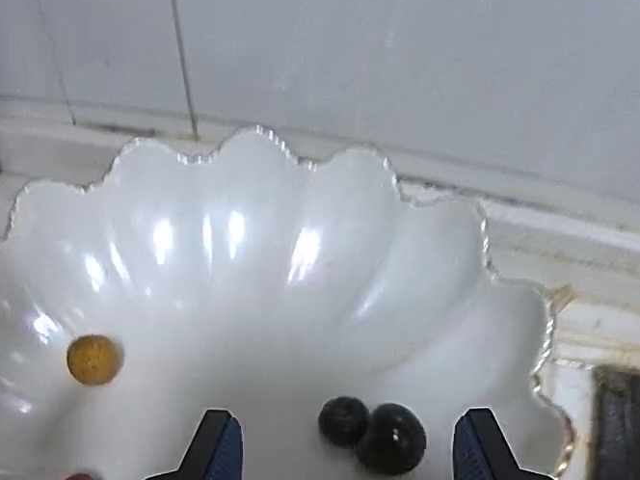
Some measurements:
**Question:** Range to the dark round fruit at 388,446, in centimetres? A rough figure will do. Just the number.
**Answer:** 23

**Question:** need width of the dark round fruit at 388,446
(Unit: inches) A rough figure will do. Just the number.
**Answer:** 1

